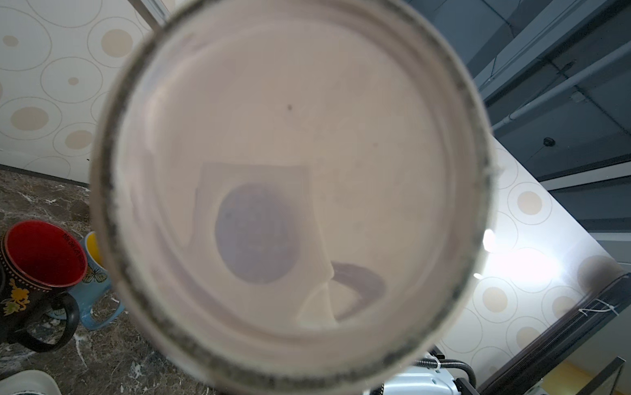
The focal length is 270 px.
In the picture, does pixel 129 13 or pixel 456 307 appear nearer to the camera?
pixel 456 307

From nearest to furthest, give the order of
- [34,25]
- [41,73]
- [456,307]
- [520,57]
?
[456,307]
[34,25]
[41,73]
[520,57]

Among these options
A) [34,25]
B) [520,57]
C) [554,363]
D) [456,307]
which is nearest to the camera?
[456,307]

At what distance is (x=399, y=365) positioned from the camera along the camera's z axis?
52mm

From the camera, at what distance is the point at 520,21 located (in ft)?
8.23

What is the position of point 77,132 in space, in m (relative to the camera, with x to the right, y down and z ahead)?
(-0.547, -0.140, 0.562)

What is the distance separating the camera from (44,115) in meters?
0.48

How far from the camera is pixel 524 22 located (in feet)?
8.19

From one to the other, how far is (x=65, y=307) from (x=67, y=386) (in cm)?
13.2

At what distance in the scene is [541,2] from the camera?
2316 millimetres

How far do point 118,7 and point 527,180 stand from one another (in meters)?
0.99

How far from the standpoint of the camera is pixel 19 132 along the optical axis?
472 millimetres

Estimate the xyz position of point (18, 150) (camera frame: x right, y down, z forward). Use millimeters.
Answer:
(-617, -90, 494)

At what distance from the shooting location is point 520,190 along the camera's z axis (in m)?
0.77

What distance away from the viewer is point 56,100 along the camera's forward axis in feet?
1.58

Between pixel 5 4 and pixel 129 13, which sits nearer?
pixel 5 4

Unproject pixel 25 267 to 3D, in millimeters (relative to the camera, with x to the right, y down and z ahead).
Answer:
(-402, 90, 333)

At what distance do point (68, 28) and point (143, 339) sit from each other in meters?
0.56

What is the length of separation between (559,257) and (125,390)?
0.95 meters

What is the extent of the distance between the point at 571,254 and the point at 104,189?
3.217ft

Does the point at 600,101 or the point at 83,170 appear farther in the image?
the point at 600,101

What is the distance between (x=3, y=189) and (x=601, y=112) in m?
3.66

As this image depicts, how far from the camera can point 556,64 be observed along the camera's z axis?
256.8 cm
